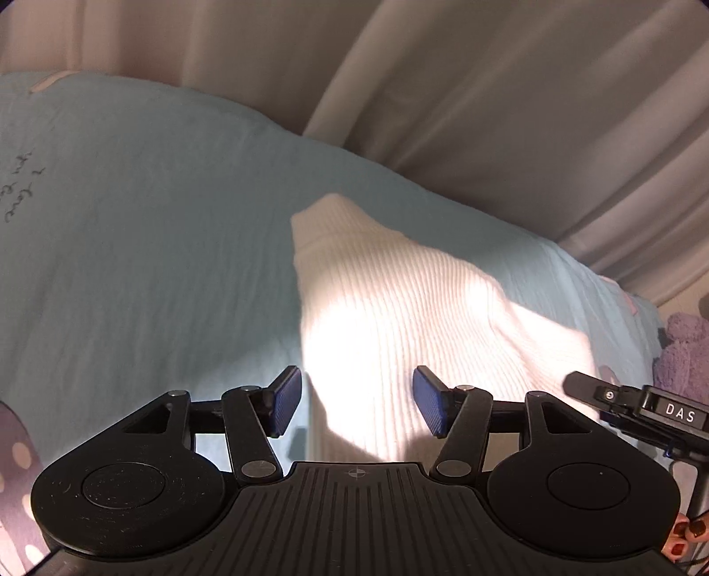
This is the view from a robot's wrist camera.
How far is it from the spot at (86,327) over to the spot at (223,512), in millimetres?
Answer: ~171 mm
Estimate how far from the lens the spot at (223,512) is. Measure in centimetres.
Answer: Estimated at 5 cm.
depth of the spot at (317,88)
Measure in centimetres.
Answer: The spot at (317,88) sits about 34 cm away.
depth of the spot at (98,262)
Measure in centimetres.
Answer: Estimated at 17 cm.
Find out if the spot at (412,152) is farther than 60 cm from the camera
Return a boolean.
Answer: False
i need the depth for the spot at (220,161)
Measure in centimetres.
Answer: Roughly 25 cm from the viewpoint.
